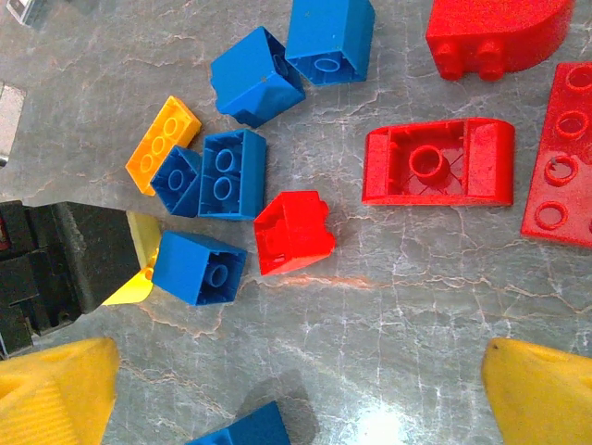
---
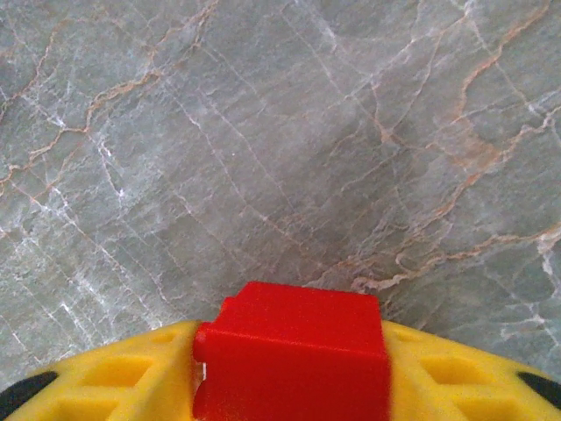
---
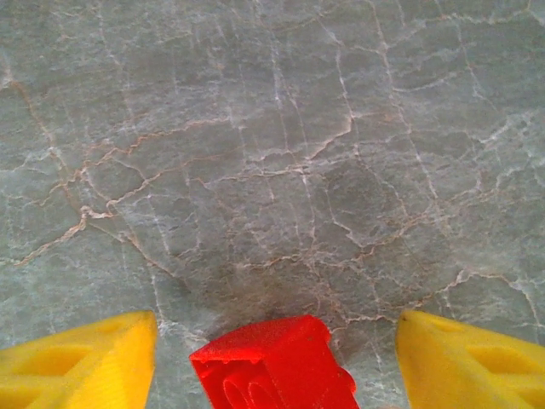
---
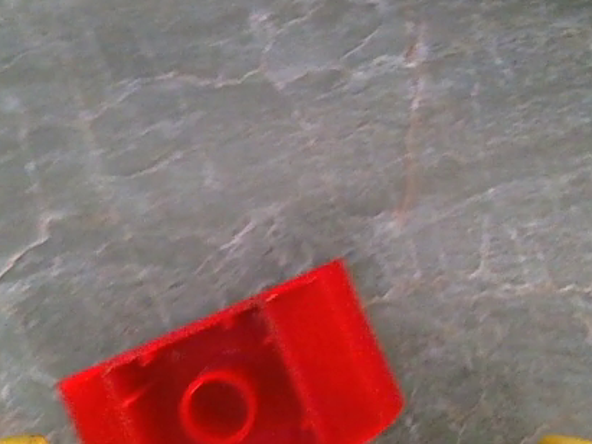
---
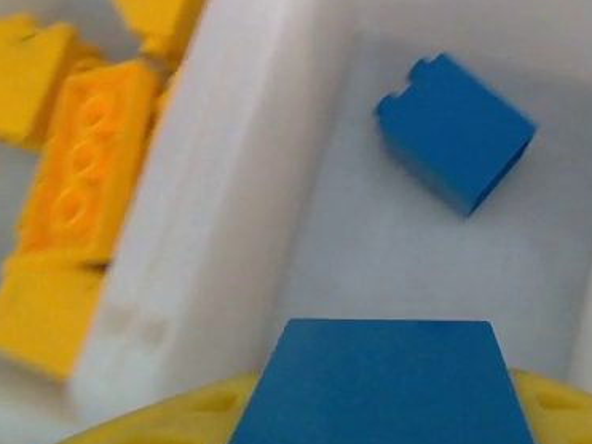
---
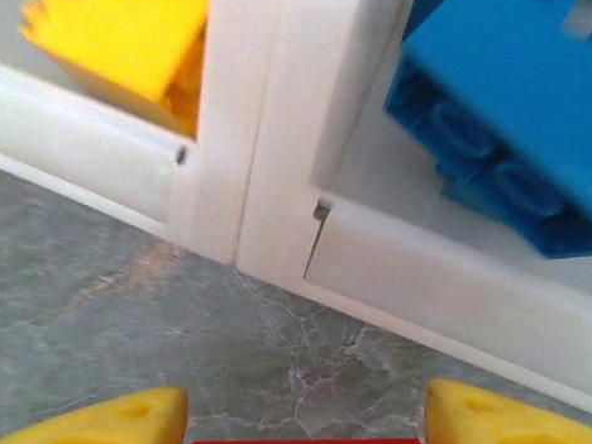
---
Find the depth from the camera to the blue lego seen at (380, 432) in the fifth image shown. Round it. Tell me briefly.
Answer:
It's 0.07 m away.
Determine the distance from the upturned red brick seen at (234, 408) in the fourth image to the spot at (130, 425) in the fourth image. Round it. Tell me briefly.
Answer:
Best guess: 0.02 m.
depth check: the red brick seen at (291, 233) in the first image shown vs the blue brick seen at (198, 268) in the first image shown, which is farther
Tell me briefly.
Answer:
the blue brick
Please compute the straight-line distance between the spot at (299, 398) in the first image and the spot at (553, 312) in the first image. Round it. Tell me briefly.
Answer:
0.12 m or so.
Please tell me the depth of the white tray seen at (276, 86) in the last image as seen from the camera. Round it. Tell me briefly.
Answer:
I'd say 0.08 m.
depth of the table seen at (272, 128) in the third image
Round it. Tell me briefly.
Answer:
0.11 m or so.
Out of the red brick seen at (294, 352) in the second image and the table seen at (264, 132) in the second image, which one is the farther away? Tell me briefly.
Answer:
The more distant is the table.
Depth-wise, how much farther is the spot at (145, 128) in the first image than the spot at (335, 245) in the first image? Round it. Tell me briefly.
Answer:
It's 0.09 m deeper.
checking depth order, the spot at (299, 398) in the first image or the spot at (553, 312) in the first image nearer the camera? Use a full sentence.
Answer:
The spot at (553, 312) in the first image is the nearer one.
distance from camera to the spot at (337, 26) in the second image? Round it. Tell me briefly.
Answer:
It's roughly 0.09 m from the lens.
